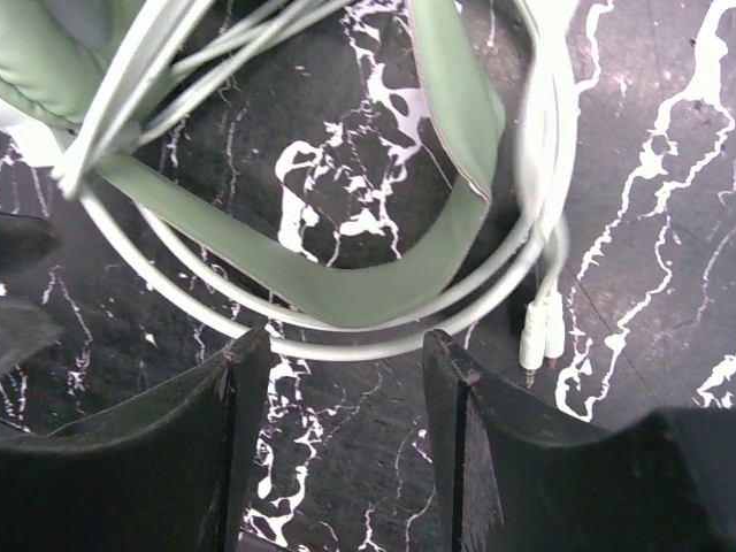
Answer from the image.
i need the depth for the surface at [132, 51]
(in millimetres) 132 mm
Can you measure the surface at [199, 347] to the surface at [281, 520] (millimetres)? 106 mm
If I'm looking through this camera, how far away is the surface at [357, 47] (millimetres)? 192 mm
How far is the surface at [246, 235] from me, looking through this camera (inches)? 7.8 in
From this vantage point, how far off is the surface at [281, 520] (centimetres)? 27.0 cm
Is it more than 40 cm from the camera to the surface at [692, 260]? no
